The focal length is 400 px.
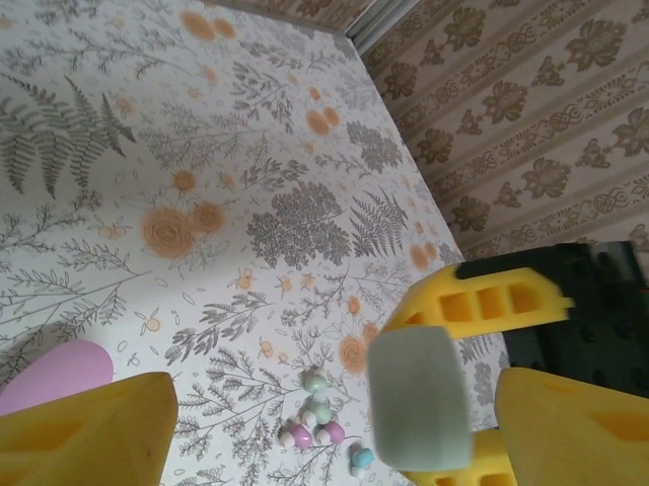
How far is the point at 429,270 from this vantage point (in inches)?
22.92

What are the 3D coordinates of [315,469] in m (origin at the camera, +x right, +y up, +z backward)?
(-0.010, -0.192, -0.334)

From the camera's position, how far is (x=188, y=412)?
28.3 centimetres

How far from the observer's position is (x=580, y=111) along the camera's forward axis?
1.899 feet

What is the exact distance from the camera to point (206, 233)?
35.1 cm

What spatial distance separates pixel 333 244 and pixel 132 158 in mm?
227

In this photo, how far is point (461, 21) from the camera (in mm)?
648

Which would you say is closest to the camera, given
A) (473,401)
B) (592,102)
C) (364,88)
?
(473,401)

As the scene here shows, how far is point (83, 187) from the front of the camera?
29.3 centimetres

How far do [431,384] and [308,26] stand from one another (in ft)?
2.20

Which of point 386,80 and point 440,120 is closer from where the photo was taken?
point 440,120

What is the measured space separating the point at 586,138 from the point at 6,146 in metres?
0.69

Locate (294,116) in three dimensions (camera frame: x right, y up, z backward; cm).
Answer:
(-4.3, 16.2, -50.4)

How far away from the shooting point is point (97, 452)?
0.221 feet

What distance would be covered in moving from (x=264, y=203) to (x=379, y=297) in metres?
0.18

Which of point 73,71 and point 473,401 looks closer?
point 73,71

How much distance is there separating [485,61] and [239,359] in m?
0.60

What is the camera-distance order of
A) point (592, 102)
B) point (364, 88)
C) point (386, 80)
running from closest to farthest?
1. point (592, 102)
2. point (364, 88)
3. point (386, 80)

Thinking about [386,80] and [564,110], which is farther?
[386,80]

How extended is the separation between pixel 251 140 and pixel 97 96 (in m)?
0.15

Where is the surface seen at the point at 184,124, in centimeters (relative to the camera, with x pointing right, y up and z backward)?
(-13.9, 11.6, -38.0)

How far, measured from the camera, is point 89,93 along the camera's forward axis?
0.33 m

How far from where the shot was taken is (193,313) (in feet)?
1.03
